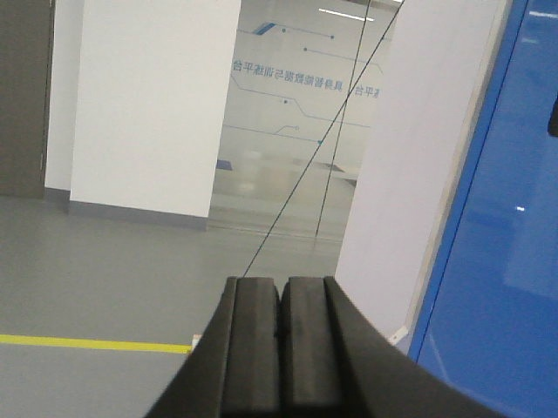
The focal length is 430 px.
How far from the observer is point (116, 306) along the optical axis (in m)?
2.07

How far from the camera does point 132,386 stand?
1.60 metres

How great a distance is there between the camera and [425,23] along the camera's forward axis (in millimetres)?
1336

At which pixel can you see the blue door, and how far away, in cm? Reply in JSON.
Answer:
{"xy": [501, 261], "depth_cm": 92.0}

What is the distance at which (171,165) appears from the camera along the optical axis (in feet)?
10.08

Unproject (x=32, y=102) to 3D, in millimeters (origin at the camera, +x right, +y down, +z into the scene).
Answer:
(-1716, -653, 3024)

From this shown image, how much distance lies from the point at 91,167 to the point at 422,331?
2535mm

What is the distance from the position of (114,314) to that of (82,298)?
0.677ft

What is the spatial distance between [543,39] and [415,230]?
56.5 cm

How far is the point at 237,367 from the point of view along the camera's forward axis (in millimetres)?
81

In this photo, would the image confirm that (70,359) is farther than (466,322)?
Yes

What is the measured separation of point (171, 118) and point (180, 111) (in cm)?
8.1

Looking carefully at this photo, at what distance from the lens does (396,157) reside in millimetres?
1400

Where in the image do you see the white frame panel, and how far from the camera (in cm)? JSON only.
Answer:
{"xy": [410, 157], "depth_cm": 131.4}

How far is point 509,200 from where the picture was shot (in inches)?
36.24

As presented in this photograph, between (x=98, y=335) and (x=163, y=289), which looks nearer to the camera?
(x=98, y=335)

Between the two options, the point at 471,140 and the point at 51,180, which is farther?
the point at 51,180

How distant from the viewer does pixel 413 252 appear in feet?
4.02

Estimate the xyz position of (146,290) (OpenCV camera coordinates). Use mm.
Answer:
(-696, 495, 2263)
